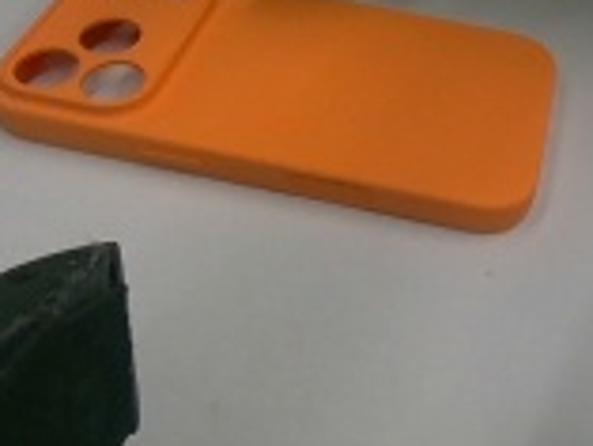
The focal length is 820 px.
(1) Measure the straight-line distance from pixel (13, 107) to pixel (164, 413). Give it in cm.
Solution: 9.5cm
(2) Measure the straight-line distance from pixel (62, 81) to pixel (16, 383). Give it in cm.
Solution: 17.9cm
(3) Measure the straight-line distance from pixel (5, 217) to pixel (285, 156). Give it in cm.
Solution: 6.9cm
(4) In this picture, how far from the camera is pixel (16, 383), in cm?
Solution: 7.3cm
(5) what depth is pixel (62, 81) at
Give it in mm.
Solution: 239mm
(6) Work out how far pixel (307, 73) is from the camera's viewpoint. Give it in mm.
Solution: 233mm
